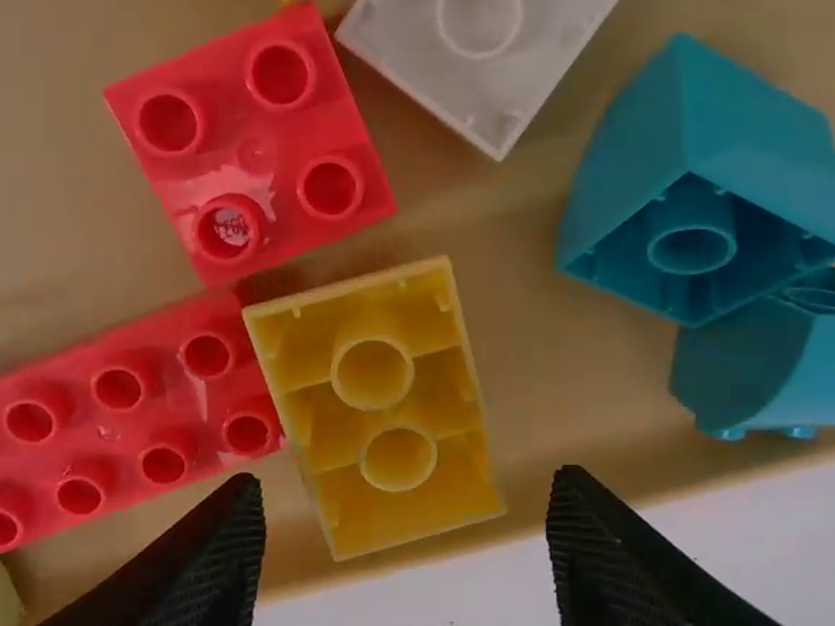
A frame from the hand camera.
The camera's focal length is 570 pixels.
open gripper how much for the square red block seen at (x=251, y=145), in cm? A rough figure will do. Maybe 3 centimeters.
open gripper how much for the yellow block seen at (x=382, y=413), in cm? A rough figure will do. Maybe 3 centimeters.
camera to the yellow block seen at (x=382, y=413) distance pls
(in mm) Estimated at 97 millimeters.
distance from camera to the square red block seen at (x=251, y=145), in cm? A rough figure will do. I'd estimate 8 centimeters.
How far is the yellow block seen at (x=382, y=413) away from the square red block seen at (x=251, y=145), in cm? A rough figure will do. Close to 5 centimeters.
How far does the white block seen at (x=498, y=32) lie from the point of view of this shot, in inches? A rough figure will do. Roughly 3 inches from the viewpoint.
